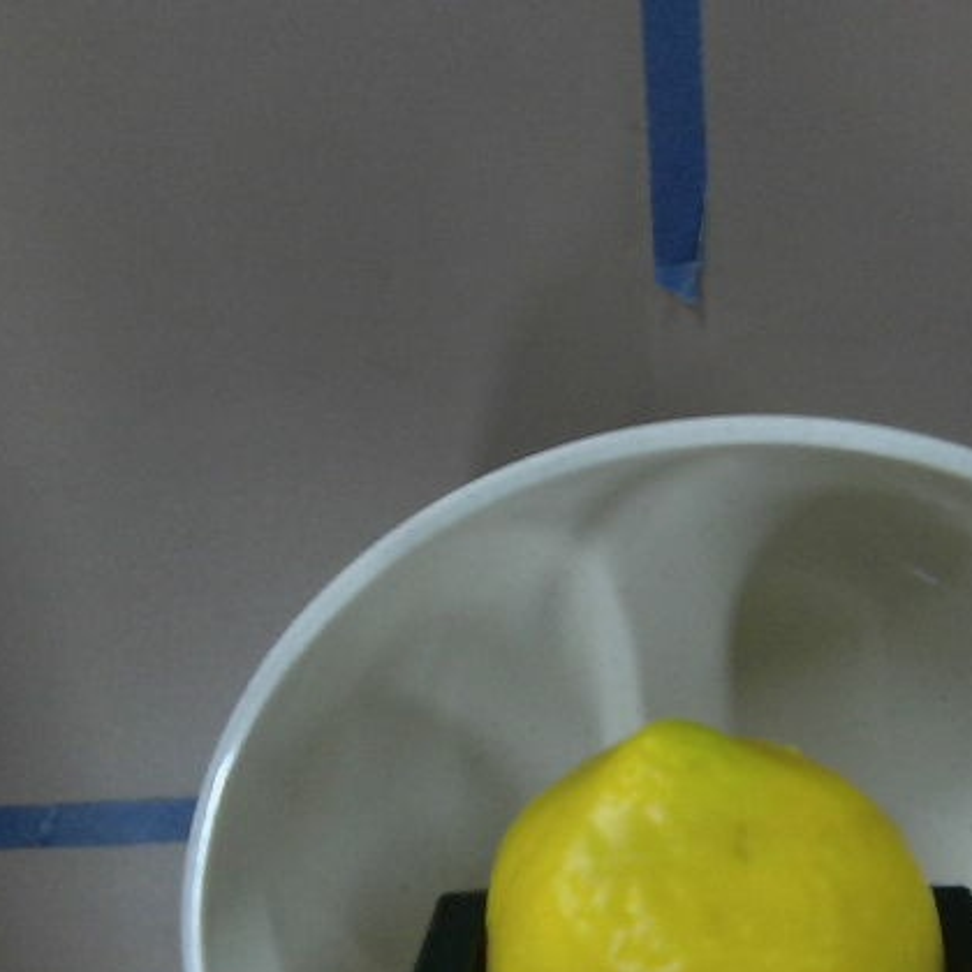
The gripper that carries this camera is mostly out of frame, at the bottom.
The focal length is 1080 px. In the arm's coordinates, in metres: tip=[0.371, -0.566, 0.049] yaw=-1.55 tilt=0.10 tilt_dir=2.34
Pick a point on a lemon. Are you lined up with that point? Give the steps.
Lemon: at (713, 924)
Where the gripper would land: (702, 796)
Error right in the image ≈ 0.001 m
Error up in the image ≈ 0.021 m (measured in the arm's xy plane; from this camera angle, the point appears below the landing spot)
Image right, in the arm's axes = (cos(yaw), sin(yaw)) = (cos(-1.55), sin(-1.55)) = (0.021, -1.000)
Image up, in the arm's axes = (-sin(yaw), cos(yaw)) = (1.000, 0.021)
Move = error right * image right + error up * image up = 0.001 * (0.021, -1.000) + 0.021 * (1.000, 0.021) = (0.021, -0.001) m
New position = tip + move = (0.371, -0.566) + (0.021, -0.001) = (0.392, -0.567) m
Distance to move = sqrt(0.021^2 + (-0.001)^2) = 0.021 m
Lined up (within 0.02 m)? 0.021 >= 0.02, so no
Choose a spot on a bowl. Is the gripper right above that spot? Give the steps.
Bowl: at (892, 602)
Where the gripper would land: (702, 796)
Error right in the image ≈ 0.036 m
Error up in the image ≈ 0.040 m
Image right, in the arm's axes = (cos(yaw), sin(yaw)) = (cos(-1.55), sin(-1.55)) = (0.021, -1.000)
Image up, in the arm's axes = (-sin(yaw), cos(yaw)) = (1.000, 0.021)
Move = error right * image right + error up * image up = 0.036 * (0.021, -1.000) + 0.040 * (1.000, 0.021) = (0.041, -0.035) m
New position = tip + move = (0.371, -0.566) + (0.041, -0.035) = (0.412, -0.601) m
Distance to move = sqrt(0.041^2 + (-0.035)^2) = 0.054 m
Lined up (within 0.02 m)? 0.054 >= 0.02, so no
